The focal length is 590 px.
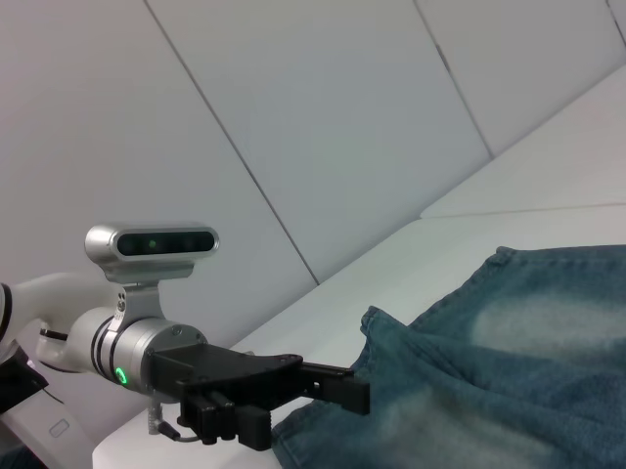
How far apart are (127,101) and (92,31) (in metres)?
0.102

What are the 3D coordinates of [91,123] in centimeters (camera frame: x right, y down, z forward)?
(-31.7, -15.7, 83.2)

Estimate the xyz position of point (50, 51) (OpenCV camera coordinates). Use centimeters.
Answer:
(-36.3, -25.0, 80.9)

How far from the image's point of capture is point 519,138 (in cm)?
107.5

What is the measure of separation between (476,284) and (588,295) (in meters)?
0.140

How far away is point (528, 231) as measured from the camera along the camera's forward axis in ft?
2.230

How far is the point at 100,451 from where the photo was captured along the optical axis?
0.789 metres

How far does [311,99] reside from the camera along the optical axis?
3.088 ft

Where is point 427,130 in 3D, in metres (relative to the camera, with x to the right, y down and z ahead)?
(0.186, -0.181, 1.012)

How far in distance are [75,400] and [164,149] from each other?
1.256ft

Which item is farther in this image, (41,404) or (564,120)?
(564,120)

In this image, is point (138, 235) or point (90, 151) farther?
point (90, 151)

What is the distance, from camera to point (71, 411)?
86.2cm

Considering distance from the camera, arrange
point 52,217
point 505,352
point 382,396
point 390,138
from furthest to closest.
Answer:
point 390,138, point 52,217, point 382,396, point 505,352

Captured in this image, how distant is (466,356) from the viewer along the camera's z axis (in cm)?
45.2

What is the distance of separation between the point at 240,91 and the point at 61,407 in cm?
53.2

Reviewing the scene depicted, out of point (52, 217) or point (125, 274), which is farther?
point (52, 217)

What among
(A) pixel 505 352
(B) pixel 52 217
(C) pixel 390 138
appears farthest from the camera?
(C) pixel 390 138

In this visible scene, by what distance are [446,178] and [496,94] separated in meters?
0.178

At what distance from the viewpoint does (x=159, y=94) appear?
0.863 meters

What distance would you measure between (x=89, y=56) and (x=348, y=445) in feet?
2.114

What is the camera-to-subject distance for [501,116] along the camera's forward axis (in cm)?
105.9

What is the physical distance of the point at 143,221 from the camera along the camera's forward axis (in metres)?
0.863
